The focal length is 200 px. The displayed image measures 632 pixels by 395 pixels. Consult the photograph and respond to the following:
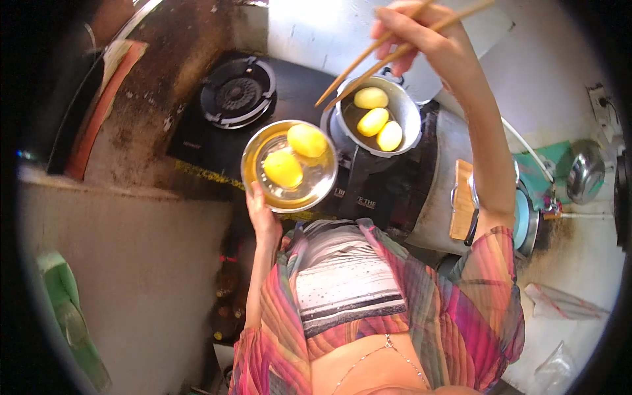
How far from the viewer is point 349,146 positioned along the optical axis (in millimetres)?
528

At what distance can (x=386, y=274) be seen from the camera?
22.5 centimetres

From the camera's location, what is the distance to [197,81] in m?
0.522

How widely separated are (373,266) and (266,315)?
15.1 cm

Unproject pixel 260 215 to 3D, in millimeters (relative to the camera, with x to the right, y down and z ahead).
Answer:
(-114, 27, 350)

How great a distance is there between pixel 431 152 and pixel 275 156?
0.526m

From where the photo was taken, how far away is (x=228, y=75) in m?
0.540

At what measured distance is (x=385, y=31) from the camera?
5.21 inches

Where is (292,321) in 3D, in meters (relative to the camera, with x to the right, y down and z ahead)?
(-0.037, 0.142, 0.205)

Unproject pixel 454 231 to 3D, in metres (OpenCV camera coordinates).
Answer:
(0.445, 0.104, 0.578)

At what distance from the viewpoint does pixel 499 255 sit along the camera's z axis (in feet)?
0.586

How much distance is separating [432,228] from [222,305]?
47.21 inches

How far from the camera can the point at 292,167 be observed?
0.374m

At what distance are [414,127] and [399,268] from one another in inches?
15.00

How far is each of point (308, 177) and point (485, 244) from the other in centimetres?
36.1

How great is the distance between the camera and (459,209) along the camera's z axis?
58.9cm

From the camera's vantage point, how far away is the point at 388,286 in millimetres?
214

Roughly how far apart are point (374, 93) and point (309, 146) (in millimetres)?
242
